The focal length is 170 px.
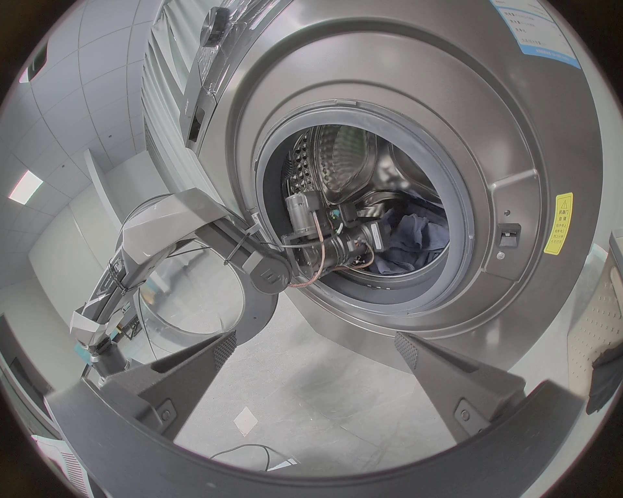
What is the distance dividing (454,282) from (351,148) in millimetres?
409

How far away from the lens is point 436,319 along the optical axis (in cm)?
20.0

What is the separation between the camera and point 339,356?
524 mm

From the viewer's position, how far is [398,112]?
9.7 cm

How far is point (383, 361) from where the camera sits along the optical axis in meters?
0.42

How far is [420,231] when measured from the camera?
340 mm

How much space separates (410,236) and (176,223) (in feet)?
1.41

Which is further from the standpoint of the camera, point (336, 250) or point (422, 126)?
point (336, 250)

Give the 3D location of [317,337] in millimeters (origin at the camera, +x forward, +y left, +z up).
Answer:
(632, -22, -363)

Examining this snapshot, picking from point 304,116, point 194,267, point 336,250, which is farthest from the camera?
point 194,267

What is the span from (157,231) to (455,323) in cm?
40.6

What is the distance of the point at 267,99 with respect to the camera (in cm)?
15.0

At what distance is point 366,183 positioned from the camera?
1.438 ft

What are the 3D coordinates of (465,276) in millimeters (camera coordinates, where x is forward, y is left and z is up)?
(137, -161, -30)

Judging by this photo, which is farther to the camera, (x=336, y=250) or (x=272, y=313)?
(x=272, y=313)

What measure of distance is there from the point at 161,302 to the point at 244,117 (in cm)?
46.6

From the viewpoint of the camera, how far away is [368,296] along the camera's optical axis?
0.30m

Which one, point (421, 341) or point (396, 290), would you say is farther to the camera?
point (396, 290)

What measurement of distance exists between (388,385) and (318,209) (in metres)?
0.52

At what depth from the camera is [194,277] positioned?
0.34 m

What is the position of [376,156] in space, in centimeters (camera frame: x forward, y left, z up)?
(36.5, -15.8, 22.5)

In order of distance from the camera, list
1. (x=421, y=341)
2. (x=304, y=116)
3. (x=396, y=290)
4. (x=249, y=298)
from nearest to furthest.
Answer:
1. (x=421, y=341)
2. (x=304, y=116)
3. (x=396, y=290)
4. (x=249, y=298)
